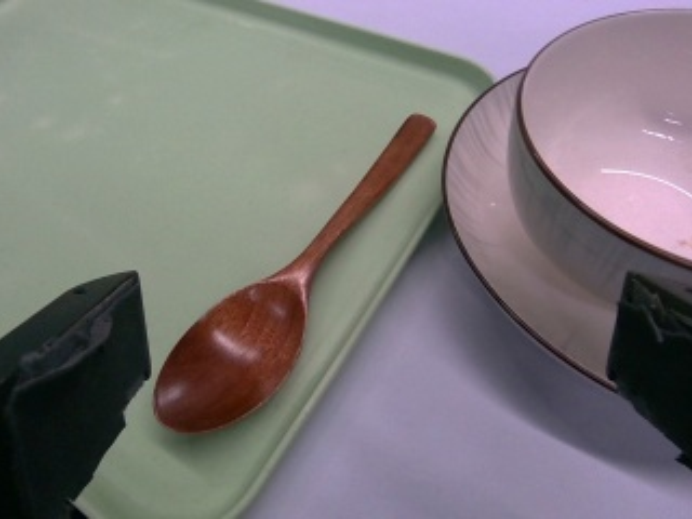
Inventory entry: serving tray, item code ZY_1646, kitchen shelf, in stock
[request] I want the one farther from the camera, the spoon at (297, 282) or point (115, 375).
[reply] spoon at (297, 282)
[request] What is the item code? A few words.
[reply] ZY_1646
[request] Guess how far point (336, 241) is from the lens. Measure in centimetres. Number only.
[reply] 20.1
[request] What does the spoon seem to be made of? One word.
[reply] Wood
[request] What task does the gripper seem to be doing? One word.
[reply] Grasping
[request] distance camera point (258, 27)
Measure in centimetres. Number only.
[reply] 30.4
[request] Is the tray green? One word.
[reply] Yes
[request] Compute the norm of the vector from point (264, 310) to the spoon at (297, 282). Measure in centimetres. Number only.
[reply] 1.7
